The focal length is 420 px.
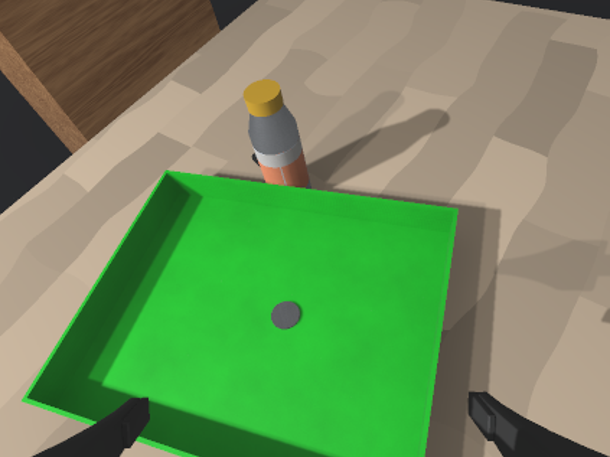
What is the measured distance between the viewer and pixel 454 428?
0.921 feet

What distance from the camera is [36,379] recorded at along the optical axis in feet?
1.037

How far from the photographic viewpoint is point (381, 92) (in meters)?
0.496

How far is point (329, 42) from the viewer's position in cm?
57.3

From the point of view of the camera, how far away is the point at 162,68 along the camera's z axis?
55.63 inches

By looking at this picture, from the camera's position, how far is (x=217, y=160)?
474 mm

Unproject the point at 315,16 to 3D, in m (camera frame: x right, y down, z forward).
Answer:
(0.015, -0.310, 0.618)

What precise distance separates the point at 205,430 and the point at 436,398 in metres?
0.169

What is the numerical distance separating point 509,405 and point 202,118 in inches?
17.40

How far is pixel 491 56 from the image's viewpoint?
1.645 feet

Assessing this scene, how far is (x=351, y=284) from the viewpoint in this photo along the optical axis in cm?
35.4

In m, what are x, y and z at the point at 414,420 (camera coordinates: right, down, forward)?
(0.076, 0.133, 0.285)

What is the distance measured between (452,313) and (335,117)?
0.263 metres

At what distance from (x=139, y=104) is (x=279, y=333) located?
38.8 centimetres
